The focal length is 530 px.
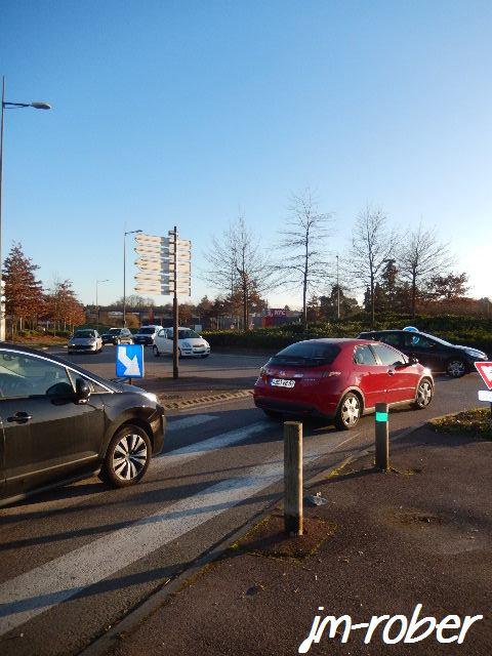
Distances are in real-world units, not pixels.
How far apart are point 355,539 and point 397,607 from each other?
3.26ft

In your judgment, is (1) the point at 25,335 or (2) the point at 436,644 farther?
(1) the point at 25,335

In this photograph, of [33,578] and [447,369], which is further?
[447,369]

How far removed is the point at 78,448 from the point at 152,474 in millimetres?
1396

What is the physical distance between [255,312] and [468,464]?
50247mm

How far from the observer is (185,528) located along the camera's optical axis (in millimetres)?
4637

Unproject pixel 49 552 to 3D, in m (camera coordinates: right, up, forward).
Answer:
(-1.55, -1.78, 4.20)

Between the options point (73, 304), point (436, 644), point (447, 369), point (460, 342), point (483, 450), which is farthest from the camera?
point (73, 304)

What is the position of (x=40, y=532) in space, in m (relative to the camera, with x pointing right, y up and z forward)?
(-1.78, -1.78, 4.61)

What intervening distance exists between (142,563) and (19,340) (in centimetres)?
4608

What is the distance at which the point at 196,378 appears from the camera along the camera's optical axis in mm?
16625

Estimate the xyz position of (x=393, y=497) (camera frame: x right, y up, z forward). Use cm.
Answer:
(149, -171, 536)

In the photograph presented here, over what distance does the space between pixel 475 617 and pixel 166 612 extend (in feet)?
6.14

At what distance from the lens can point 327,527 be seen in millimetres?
4551

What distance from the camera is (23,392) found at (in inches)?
190

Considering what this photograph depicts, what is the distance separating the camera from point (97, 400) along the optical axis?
5.52 meters

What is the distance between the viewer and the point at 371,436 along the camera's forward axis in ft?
27.5

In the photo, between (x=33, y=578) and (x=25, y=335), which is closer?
(x=33, y=578)

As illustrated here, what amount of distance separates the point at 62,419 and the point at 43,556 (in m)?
1.28

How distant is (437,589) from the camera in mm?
3533

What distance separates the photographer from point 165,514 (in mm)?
5008

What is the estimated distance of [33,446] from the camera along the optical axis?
4707mm

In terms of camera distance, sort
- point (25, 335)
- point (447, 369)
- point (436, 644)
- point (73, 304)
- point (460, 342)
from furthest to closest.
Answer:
point (73, 304) → point (25, 335) → point (460, 342) → point (447, 369) → point (436, 644)
